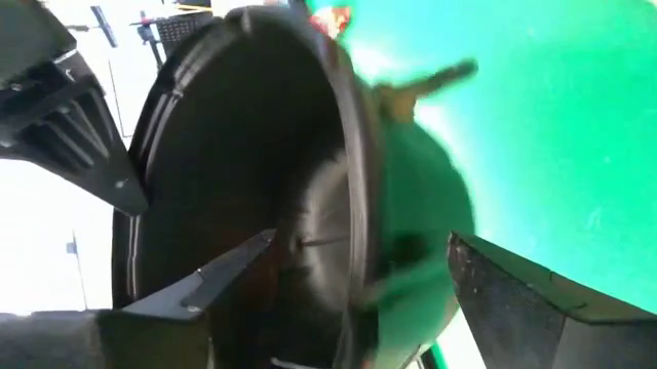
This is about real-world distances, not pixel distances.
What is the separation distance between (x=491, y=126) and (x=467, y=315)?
182mm

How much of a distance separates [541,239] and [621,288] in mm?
48

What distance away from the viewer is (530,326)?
0.218 ft

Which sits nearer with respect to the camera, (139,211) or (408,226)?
(408,226)

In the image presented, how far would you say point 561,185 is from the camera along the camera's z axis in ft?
0.65

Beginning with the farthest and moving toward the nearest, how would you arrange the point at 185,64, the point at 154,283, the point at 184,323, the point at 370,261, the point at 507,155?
the point at 507,155 > the point at 154,283 > the point at 185,64 > the point at 370,261 > the point at 184,323

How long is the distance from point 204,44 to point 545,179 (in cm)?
21.3

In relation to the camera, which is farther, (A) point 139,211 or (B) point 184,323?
(A) point 139,211

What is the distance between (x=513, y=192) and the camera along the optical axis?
233 mm

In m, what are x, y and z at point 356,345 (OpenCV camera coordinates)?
(0.006, 0.039, 0.082)

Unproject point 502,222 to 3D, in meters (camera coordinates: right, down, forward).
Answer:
(0.128, 0.026, 0.248)

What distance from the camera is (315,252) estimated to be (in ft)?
0.66

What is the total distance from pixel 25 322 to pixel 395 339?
0.09m

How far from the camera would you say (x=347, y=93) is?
0.09 m

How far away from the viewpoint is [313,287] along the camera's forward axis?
0.19 m

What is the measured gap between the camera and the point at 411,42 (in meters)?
0.30

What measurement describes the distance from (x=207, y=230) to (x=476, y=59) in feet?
0.71

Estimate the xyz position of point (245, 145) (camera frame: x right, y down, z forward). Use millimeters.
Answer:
(-52, -26, 200)

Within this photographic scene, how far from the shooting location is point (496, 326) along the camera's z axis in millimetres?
79

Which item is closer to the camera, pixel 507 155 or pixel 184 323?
pixel 184 323

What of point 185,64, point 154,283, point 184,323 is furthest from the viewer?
point 154,283

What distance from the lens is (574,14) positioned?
6.68 inches
